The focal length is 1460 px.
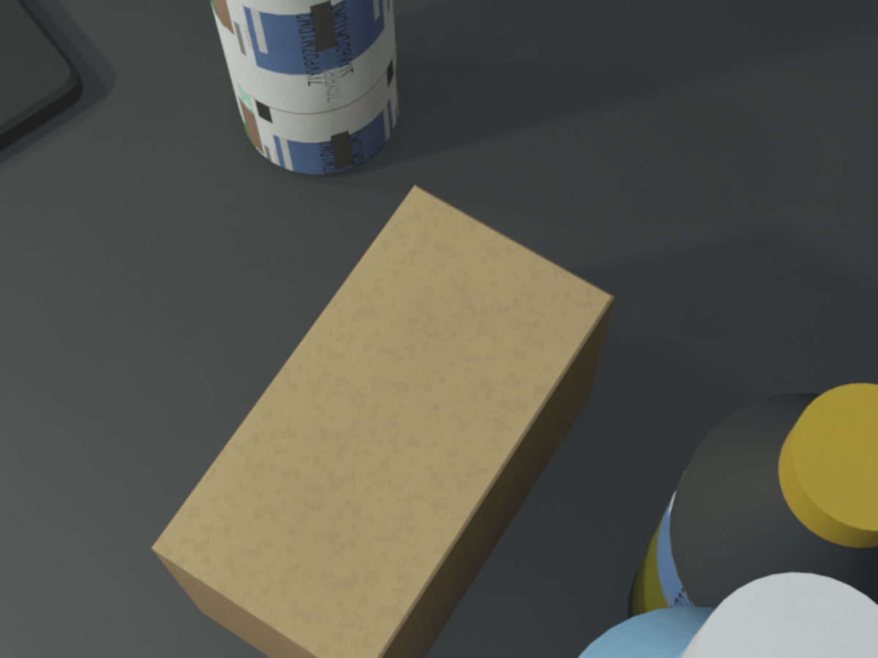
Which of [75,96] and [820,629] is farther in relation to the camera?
[75,96]

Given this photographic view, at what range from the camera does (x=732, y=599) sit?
7.77 inches

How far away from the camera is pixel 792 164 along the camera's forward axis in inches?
19.09

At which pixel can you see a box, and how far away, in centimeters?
[392,443], 36.7 centimeters

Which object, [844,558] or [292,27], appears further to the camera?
[292,27]

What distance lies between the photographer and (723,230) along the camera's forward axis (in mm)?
476

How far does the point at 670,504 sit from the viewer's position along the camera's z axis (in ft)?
1.153

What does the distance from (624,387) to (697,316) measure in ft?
0.113

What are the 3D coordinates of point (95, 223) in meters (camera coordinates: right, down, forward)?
(-0.113, -0.035, 0.480)

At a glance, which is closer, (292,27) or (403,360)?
(403,360)

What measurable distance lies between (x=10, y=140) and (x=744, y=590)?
0.357 m

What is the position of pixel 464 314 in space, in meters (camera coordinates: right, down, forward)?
(0.007, -0.004, 0.380)

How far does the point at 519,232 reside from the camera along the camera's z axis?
476 millimetres

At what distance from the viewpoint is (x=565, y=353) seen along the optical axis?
37.6 centimetres

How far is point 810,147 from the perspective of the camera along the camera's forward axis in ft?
1.599

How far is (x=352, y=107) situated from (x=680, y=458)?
0.147 meters

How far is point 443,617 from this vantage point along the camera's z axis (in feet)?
1.351

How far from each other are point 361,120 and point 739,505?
0.659ft
